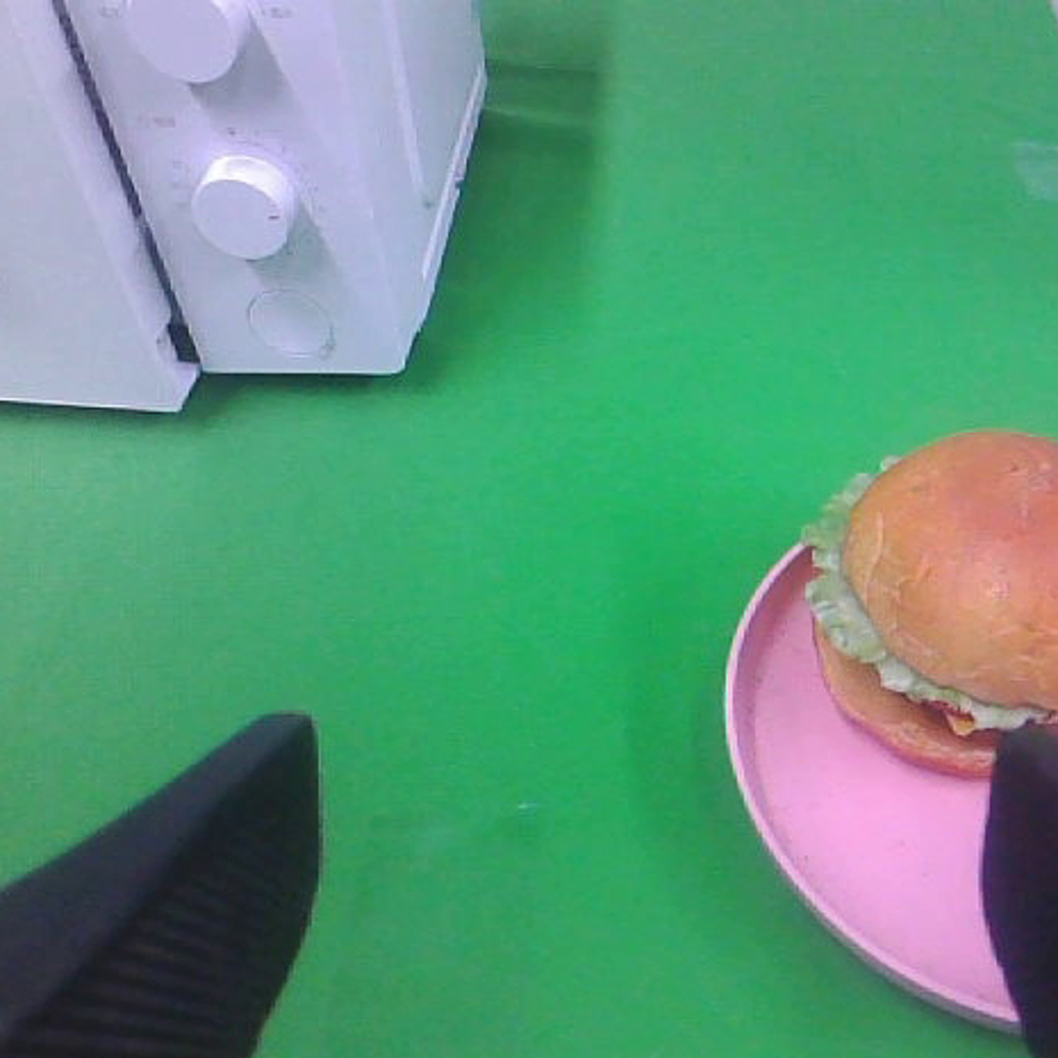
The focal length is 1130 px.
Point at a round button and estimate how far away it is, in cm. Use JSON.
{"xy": [192, 39], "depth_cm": 38.6}
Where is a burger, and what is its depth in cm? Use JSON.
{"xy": [995, 592], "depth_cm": 33.9}
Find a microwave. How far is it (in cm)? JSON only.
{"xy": [187, 187], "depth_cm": 44.3}
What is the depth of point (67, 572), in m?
0.452
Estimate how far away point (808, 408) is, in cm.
52.2
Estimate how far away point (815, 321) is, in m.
0.566
